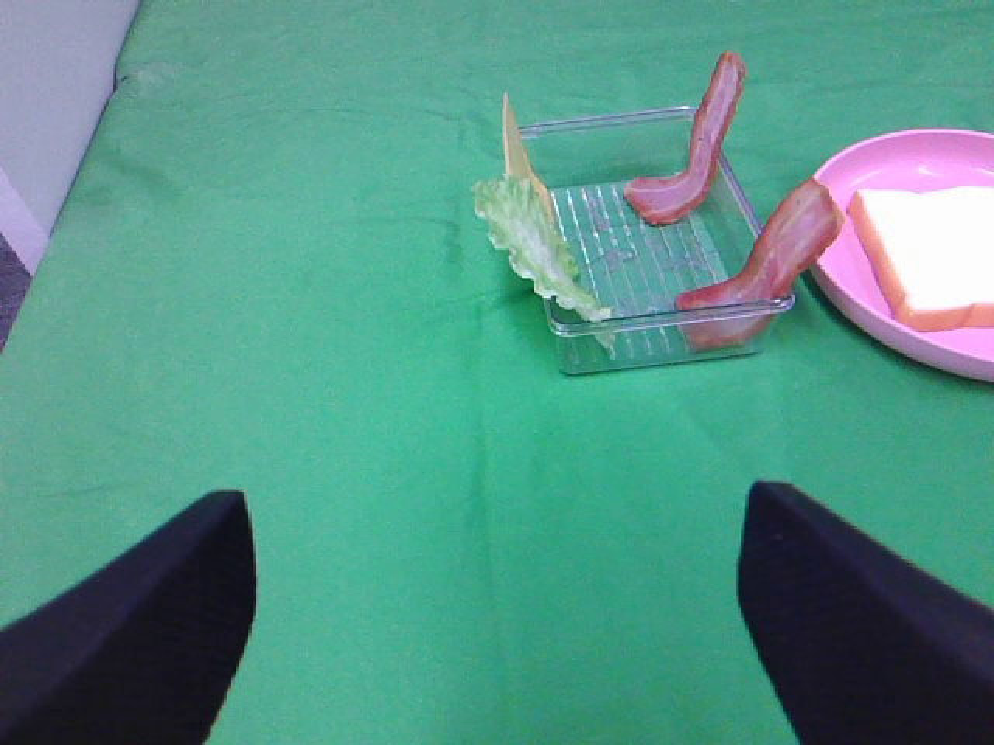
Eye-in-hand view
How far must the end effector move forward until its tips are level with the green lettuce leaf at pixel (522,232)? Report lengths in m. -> Close to 0.321 m.
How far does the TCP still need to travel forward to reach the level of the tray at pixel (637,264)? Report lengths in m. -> Estimated 0.386 m.
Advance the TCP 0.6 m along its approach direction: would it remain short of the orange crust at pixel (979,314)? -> no
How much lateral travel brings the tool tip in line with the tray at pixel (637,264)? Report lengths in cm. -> Looks like 10.0 cm to the right.
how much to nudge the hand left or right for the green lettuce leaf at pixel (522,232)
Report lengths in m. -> Something like 0.021 m to the right.
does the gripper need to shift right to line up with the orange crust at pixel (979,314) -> yes
